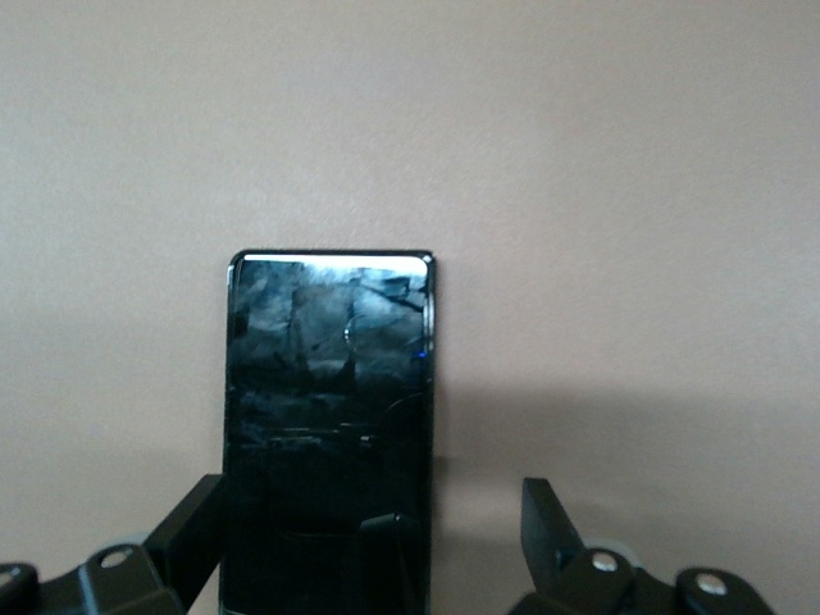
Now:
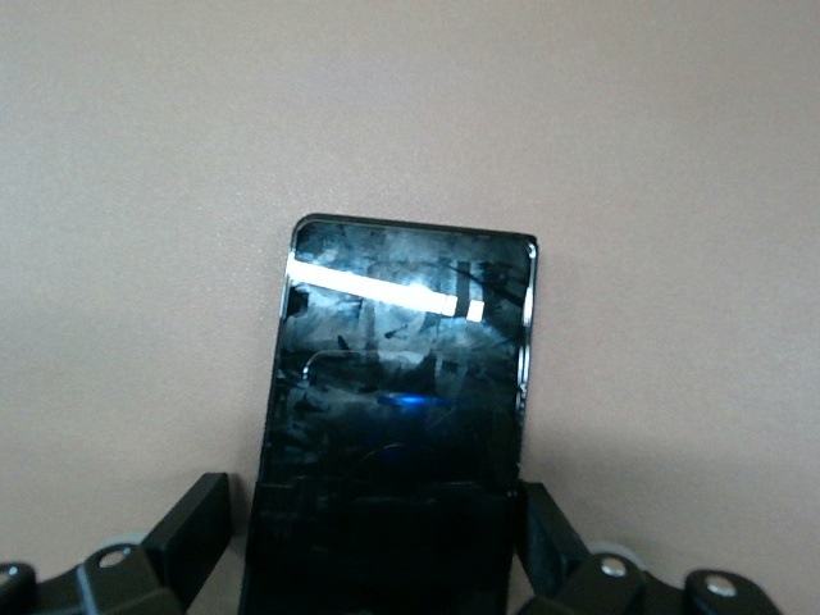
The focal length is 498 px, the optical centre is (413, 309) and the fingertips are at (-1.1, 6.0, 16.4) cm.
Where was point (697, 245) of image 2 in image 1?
[577, 243]
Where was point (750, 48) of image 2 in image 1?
[619, 54]
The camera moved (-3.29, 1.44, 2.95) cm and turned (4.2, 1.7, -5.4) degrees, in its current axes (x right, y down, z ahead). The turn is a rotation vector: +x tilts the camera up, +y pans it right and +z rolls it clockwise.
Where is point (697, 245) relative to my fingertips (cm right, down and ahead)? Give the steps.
Match in image 1: (577, 243)
Lens distortion: small
Without the rotation = (577, 243) rotated by (-4.2, -1.7, 5.4) degrees = (564, 295)
Disparity in x = 564 - 697 = -133 px
Pixels from centre = 564 - 413 = 151 px
Depth = (focal length × move right - pixels from centre × move ahead) / disparity = (498 × (-3.29) - 151 × 2.95) / (-133) = (-1638.42 - 445.45) / (-133) = -2083.87 / (-133) = 15.7 cm
Right of the camera = (x - centre x) × depth / focal length = (697 - 413) × 15.7 / 498 = 9.0 cm
Down from the camera = (y - centre y) × depth / focal length = (245 - 309) × 15.7 / 498 = -2.0 cm
From the fingertips = (right, down, depth) - fingertips = (9.0, -2.0, 15.7) - (-1.1, 6.0, 16.4) = (10.1, -8.0, -0.7) cm
Between the fingers? no
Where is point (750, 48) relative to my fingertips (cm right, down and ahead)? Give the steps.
Match in image 1: (619, 54)
Lens distortion: small
Without the rotation = (619, 54) rotated by (-4.2, -1.7, 5.4) degrees = (616, 120)
Disparity in x = 616 - 750 = -134 px
Pixels from centre = 616 - 413 = 203 px
Depth = (focal length × move right - pixels from centre × move ahead) / disparity = (498 × (-3.29) - 203 × 2.95) / (-134) = (-1638.42 - 598.85) / (-134) = -2237.27 / (-134) = 16.7 cm
Right of the camera ≈ 11.4 cm
Down from the camera ≈ -8.9 cm
From the fingertips = (right, down, depth) - fingertips = (11.4, -8.9, 16.7) - (-1.1, 6.0, 16.4) = (12.5, -14.9, 0.3) cm
Between the fingers? no
